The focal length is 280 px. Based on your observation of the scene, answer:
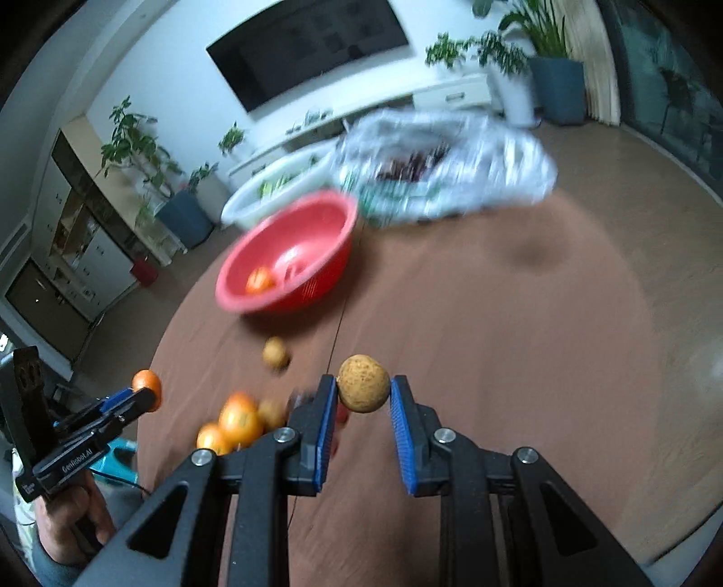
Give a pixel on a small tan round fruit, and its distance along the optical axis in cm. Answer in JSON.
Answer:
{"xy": [364, 383], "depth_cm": 11.4}

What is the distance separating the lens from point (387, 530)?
5.40 inches

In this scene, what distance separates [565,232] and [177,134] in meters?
2.739

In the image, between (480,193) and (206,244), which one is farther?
(206,244)

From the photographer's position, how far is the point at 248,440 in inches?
6.81

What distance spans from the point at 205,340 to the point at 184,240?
248.8 cm

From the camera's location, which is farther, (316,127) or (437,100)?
(316,127)

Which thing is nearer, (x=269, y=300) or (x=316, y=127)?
(x=269, y=300)

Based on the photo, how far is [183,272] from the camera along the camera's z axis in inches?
80.61

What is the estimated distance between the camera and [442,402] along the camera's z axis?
0.594 ft

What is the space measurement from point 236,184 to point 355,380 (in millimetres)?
2284

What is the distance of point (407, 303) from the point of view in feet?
0.818

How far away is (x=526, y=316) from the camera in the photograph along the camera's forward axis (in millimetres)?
192

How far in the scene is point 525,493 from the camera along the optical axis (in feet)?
0.170

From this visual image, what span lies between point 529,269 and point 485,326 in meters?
0.074

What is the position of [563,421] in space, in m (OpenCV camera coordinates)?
(0.131, 0.071, 0.135)

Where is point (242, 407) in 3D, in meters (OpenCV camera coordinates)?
(-0.088, 0.069, 0.181)

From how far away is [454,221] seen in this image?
11.63 inches
